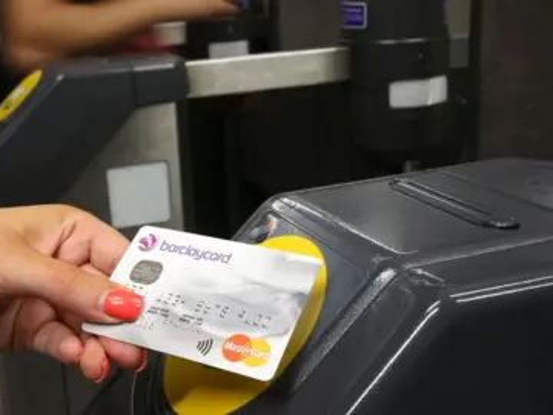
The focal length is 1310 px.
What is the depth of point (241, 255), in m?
0.57
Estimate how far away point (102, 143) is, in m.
0.80
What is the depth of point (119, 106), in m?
0.79
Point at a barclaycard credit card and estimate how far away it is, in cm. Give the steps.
Pixel: (212, 300)
Opposite edges: (111, 278), (301, 309)
Size in pixels = sqrt((301 - 111)^2 + (309 - 278)^2) = 193 px
True size: about 8.2 cm
Depth = focal length * true size / size in pixels = 1310 * 8.2 / 193 = 55.7 cm
